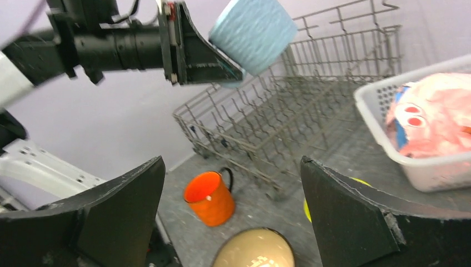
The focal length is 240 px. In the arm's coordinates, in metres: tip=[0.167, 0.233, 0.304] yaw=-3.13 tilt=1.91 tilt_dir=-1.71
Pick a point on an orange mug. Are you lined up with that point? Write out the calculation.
Orange mug: at (216, 211)
Going straight down, the gripper lands: below the picture
Offset right in the picture ≈ -0.145 m
Offset up in the picture ≈ 0.227 m
Picture right, in the arm's axes = (cos(yaw), sin(yaw)) = (cos(-3.13), sin(-3.13)) = (-1.000, -0.012)
Picture up, in the arm's axes = (-sin(yaw), cos(yaw)) = (0.012, -1.000)
Move = offset right · picture right + offset up · picture up = -0.145 · (-1.000, -0.012) + 0.227 · (0.012, -1.000) = (0.148, -0.225) m
Goal = tip + move = (0.167, 0.233) + (0.148, -0.225) = (0.315, 0.008) m
Distance to move = √(0.148² + (-0.225)²) = 0.269 m
Lined up (within 0.02 m)? 0.269 ≥ 0.02, so no
